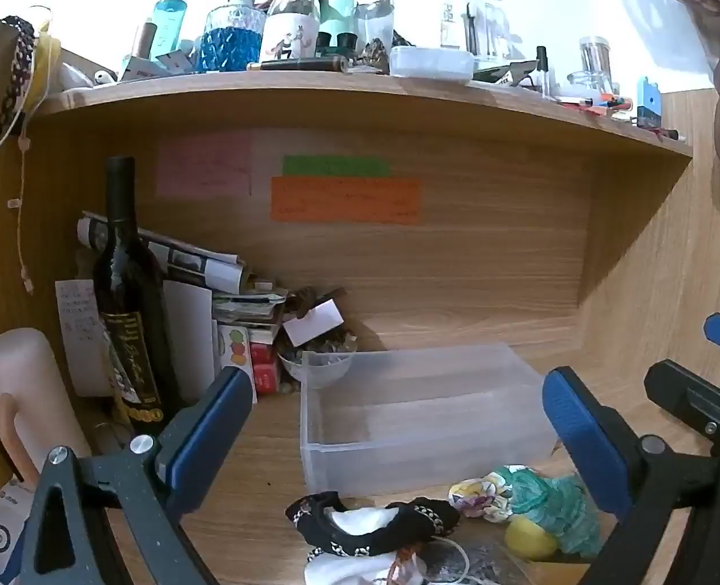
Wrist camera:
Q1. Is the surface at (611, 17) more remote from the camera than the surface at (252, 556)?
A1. Yes.

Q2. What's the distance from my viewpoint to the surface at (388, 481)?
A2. 11.0 inches.

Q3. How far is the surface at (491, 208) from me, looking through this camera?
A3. 19.4 inches.

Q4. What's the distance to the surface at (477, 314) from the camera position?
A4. 21.4 inches.

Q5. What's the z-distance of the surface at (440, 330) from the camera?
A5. 21.4 inches.

